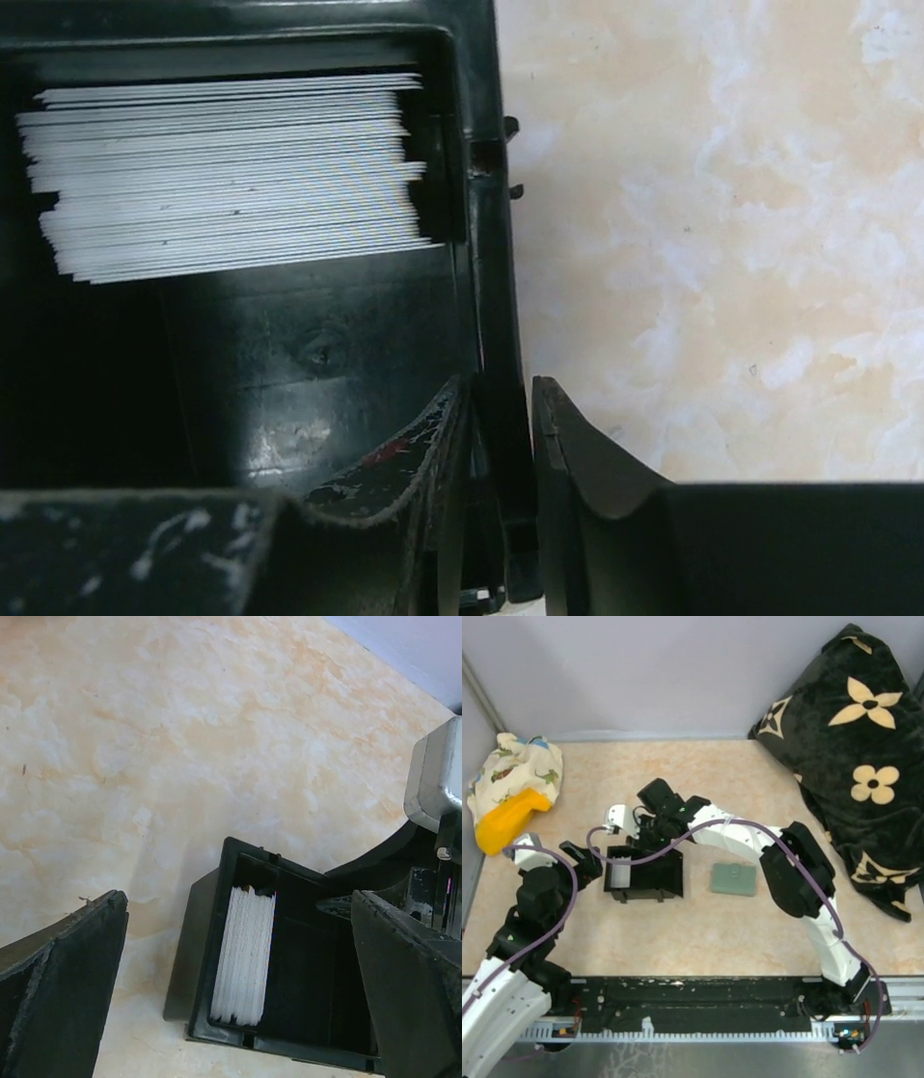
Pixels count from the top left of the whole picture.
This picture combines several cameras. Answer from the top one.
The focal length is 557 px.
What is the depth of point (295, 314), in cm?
17.3
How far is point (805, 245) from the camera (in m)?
0.22
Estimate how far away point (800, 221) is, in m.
0.21
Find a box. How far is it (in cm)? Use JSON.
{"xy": [311, 332], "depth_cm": 17.5}
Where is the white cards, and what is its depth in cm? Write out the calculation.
Location: (233, 173)
Opposite edges: (33, 188), (423, 163)
Apparent span = √((423 - 33)² + (188 - 163)²) = 391 px
True span ≈ 8.4 cm
Distance from the camera = focal length × true span / apparent span = 557 × 8.4 / 391 = 12.0 cm
